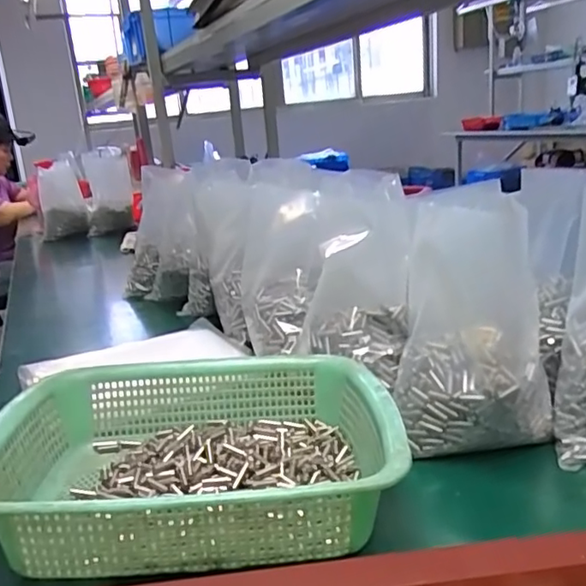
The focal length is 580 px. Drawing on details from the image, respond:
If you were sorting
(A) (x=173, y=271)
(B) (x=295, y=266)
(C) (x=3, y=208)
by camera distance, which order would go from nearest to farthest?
(B) (x=295, y=266)
(A) (x=173, y=271)
(C) (x=3, y=208)

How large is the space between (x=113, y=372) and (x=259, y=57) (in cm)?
119.3

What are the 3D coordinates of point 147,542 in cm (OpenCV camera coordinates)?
(-9.0, 15.5, 36.1)

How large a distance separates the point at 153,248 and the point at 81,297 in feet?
1.375

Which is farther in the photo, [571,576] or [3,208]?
[3,208]

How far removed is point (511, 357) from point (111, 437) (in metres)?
0.366

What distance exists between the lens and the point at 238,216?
2.581 ft

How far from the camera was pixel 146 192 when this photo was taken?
1.066 metres

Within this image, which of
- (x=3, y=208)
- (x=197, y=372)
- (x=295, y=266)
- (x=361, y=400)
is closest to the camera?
(x=361, y=400)

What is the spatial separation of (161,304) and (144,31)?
851 mm

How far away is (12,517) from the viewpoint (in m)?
0.344

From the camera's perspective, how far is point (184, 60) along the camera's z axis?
4.589ft

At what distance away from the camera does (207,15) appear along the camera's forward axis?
1099 mm

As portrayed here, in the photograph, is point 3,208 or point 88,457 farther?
point 3,208

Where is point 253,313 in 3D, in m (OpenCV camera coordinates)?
(-0.049, 0.025, 0.709)

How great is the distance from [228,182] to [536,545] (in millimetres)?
618

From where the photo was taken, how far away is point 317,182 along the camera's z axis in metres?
0.786

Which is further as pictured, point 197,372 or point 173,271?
point 173,271

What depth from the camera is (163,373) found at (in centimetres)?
54.0

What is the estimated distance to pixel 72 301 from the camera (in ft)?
4.490

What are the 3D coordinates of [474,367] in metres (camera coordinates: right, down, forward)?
(0.152, 0.062, 0.491)

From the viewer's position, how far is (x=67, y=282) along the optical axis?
1.368m

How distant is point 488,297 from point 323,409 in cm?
18.3
